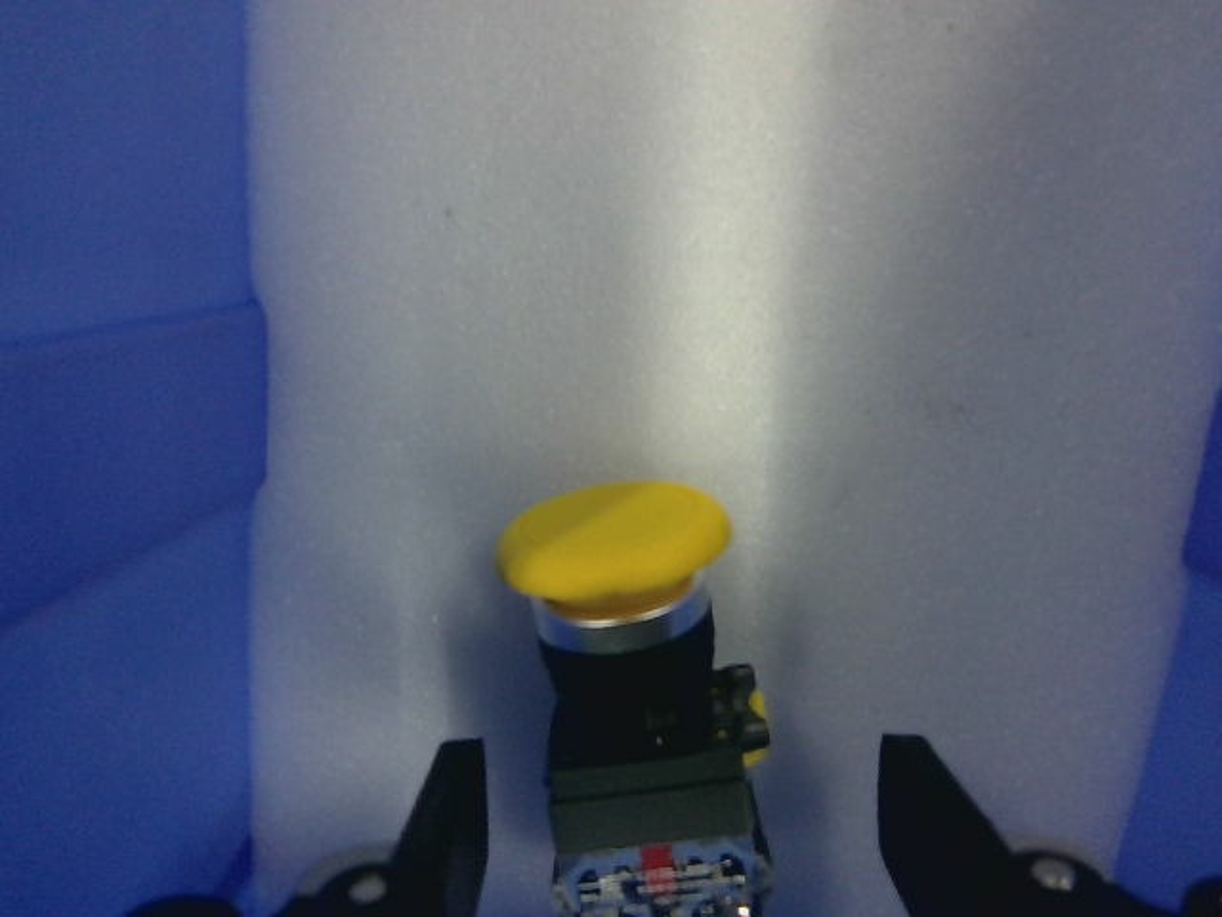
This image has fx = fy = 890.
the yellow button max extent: 4.0 cm
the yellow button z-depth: 14.4 cm
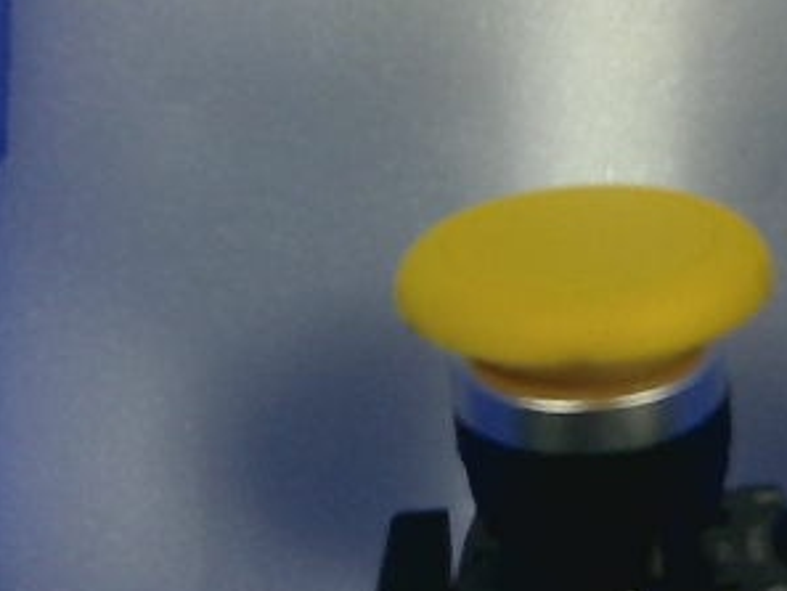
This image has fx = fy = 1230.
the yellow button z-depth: 13.5 cm
